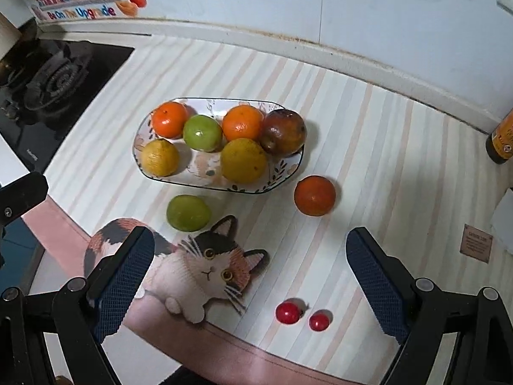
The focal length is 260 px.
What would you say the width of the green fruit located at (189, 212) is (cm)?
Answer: 6.2 cm.
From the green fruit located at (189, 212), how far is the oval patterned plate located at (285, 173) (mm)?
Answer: 140 mm.
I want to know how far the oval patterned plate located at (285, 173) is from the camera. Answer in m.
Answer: 0.362 m.
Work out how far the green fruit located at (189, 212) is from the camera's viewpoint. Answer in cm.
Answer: 33.1 cm.
